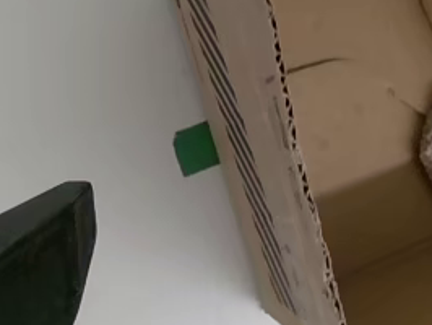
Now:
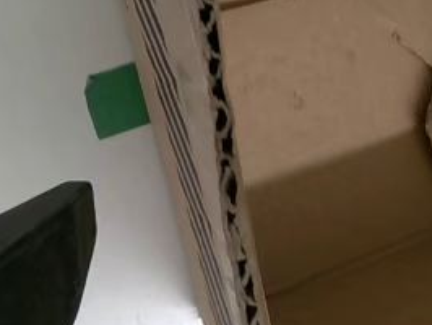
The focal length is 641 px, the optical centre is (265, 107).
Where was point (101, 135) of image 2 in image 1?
[186, 174]
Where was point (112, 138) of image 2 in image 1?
[194, 175]
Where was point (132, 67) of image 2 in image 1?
[205, 124]
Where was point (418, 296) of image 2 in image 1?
[422, 276]
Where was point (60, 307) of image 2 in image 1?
on the gripper
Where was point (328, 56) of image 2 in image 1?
[342, 108]
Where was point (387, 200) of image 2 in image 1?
[396, 214]
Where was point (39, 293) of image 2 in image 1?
on the gripper
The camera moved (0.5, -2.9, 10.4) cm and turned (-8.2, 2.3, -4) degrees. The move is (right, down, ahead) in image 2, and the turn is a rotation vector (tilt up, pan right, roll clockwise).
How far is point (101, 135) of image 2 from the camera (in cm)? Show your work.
In image 1: (186, 174)
Lens distortion: small
Corrected for the turn = (186, 174) rotated by (8.2, -2.3, 4) degrees = (159, 76)
Disparity in y = 76 - 135 = -59 px
Pixels from centre = 76 - 107 = -31 px
Depth = (focal length * move down - pixels from centre * move ahead) / disparity = (641 * (-2.9) - (-31) * 10.4) / (-59) = (-1858.9 - (-322.4)) / (-59) = -1536.5 / (-59) = 26.0 cm
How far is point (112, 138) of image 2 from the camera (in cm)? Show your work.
In image 1: (194, 175)
Lens distortion: small
Corrected for the turn = (194, 175) rotated by (8.2, -2.3, 4) degrees = (167, 77)
Disparity in y = 77 - 138 = -61 px
Pixels from centre = 77 - 107 = -30 px
Depth = (focal length * move down - pixels from centre * move ahead) / disparity = (641 * (-2.9) - (-30) * 10.4) / (-61) = (-1858.9 - (-312)) / (-61) = -1546.9 / (-61) = 25.4 cm
